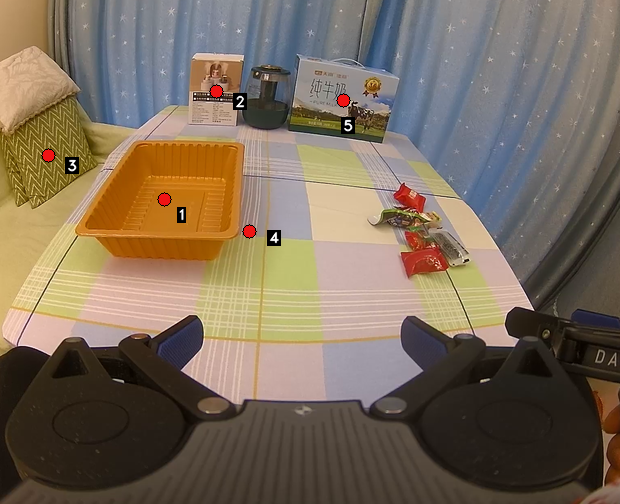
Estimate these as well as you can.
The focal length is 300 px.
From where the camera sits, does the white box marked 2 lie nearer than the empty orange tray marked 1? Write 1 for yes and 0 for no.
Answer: 0
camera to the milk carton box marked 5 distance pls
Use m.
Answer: 0.73
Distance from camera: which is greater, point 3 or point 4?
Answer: point 3
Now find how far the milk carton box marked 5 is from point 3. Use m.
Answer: 1.13
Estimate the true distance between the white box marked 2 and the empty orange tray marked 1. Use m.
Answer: 0.38
